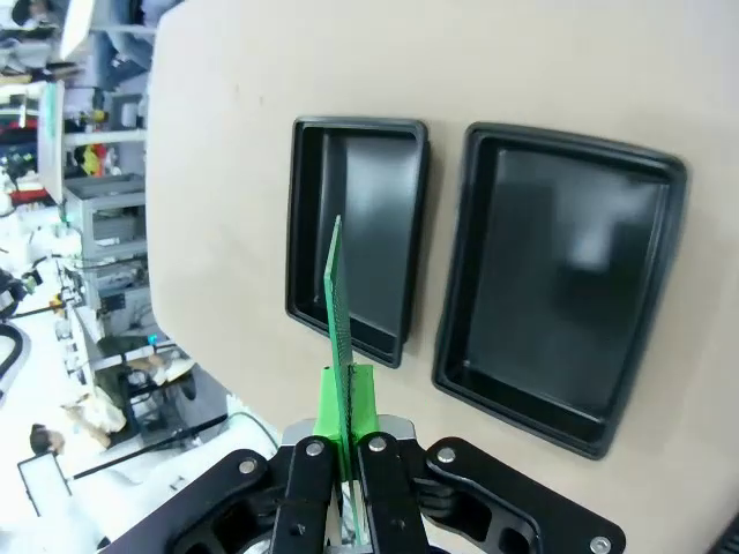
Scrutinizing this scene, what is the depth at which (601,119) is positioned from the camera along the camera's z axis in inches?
8.44

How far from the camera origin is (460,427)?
0.327 meters

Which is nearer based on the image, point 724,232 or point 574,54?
point 724,232

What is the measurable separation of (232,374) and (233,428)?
0.321 metres

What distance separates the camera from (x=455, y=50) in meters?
0.266

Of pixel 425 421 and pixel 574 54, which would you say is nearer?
pixel 574 54

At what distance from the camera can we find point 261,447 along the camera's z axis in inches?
30.97

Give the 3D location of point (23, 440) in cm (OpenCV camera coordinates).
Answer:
(-243.6, 107.5, 204.8)

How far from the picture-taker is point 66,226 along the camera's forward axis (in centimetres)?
195.4

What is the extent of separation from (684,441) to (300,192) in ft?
1.187

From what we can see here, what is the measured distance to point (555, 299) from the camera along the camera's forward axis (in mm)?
256

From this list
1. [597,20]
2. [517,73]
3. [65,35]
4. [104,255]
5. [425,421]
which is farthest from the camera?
[104,255]

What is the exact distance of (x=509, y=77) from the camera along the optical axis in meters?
0.246

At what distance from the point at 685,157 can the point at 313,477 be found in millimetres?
248

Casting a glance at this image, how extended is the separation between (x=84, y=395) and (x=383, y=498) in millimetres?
2557

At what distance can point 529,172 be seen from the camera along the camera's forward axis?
252 mm

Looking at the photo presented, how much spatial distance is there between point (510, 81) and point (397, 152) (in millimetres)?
107

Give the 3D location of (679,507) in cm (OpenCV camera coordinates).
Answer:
(22.1, 15.7, 20.8)

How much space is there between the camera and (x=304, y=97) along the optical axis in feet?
1.223

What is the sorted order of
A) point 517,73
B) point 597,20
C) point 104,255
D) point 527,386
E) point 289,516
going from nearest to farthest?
point 289,516, point 597,20, point 517,73, point 527,386, point 104,255

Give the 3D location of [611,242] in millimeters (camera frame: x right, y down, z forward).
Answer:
(147, -27, 225)

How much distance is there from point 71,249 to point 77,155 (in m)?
2.406

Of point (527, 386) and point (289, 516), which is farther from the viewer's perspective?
point (527, 386)
